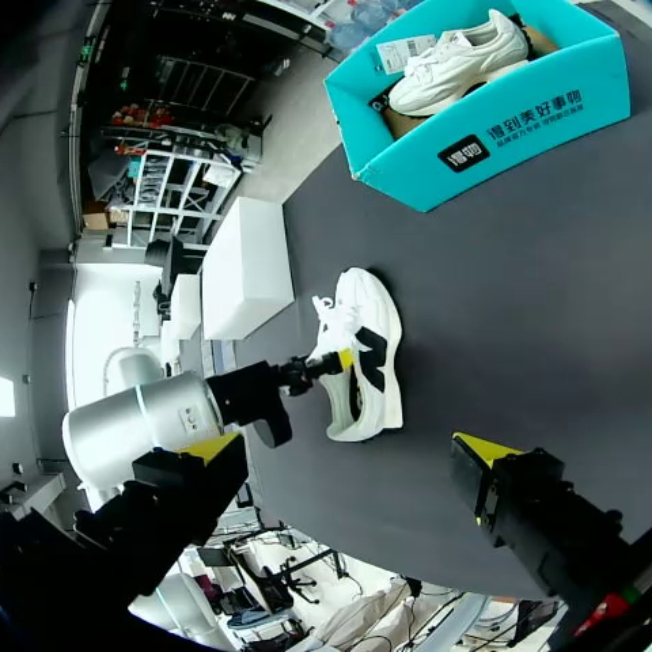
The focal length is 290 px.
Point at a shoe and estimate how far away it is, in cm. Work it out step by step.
Position in the image: (360, 291)
Edges: (364, 439), (374, 276)
Span in pixels = sqrt((374 - 364)^2 + (439 - 276)^2) = 163 px
Actual span ≈ 26.4 cm
Distance = focal length * actual span / span in pixels = 290 * 26.4 / 163 = 47.0 cm
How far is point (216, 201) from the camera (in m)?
3.62
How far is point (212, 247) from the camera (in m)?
0.84
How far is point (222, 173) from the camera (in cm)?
288.7
